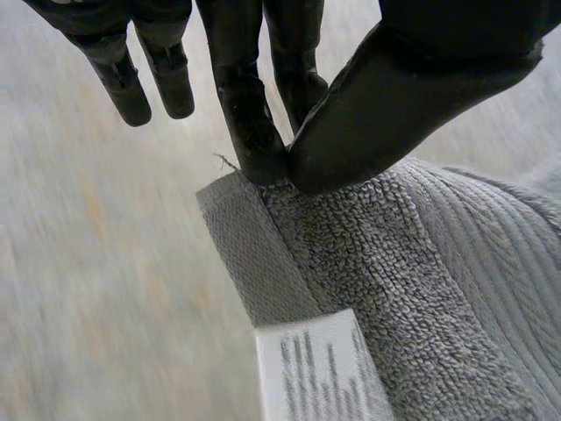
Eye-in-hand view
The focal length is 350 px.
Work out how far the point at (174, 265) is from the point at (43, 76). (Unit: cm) It comes to 39.0 centimetres.
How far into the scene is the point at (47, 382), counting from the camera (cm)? Somewhere near 43.2 centimetres.
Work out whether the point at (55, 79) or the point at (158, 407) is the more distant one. I'd go with the point at (55, 79).
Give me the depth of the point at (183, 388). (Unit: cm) The depth is 46.2 centimetres.
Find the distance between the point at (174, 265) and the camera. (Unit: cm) It's roughly 51.3 centimetres from the lens.
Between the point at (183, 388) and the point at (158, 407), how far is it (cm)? I get 3.8 centimetres.
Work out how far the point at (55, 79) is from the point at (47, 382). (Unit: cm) approx 46.7 centimetres
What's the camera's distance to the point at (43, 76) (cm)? 56.7 centimetres or so.
